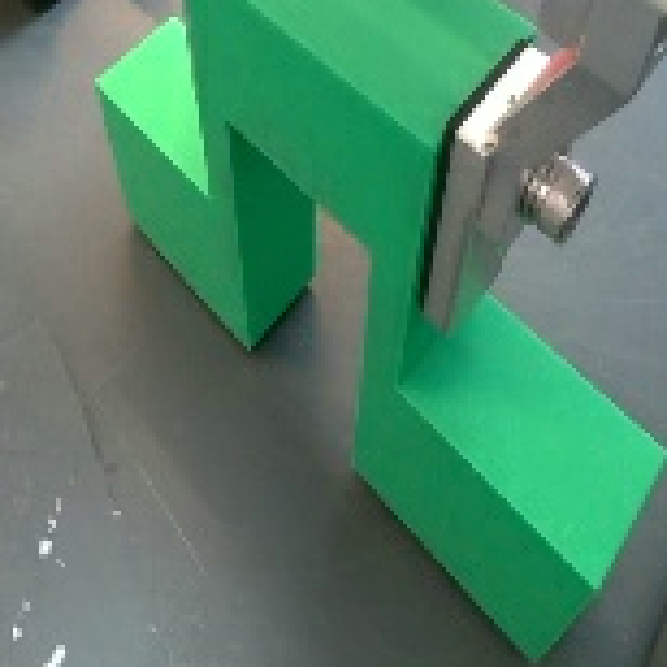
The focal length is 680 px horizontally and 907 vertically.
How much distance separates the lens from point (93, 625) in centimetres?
17.5

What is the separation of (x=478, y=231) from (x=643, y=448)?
6.1 centimetres

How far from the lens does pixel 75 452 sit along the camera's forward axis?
194mm

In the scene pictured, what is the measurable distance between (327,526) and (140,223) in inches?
3.82

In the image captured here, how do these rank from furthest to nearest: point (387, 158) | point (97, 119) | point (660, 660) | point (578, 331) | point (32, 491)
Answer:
point (97, 119) → point (578, 331) → point (32, 491) → point (660, 660) → point (387, 158)

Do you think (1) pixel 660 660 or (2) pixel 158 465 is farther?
(2) pixel 158 465

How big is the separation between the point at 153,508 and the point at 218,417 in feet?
0.089

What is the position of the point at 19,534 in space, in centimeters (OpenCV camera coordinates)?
(-8.8, 4.2, 18.4)

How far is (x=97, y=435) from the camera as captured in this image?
197 mm

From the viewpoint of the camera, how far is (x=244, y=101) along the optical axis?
0.140 m

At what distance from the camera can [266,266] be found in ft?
0.628

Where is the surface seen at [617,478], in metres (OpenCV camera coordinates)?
(0.060, 0.023, 0.146)

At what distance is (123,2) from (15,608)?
187 mm

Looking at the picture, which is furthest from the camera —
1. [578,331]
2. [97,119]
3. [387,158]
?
[97,119]

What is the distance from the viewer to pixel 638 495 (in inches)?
5.70

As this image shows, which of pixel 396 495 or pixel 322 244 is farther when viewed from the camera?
pixel 322 244

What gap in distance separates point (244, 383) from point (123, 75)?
77 millimetres

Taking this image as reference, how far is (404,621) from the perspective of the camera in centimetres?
17.9

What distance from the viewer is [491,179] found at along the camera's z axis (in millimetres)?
108

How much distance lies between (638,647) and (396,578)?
0.063 meters

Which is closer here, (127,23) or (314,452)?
(314,452)

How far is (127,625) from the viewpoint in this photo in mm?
176

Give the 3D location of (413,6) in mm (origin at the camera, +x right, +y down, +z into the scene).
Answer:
(14, -45, 122)
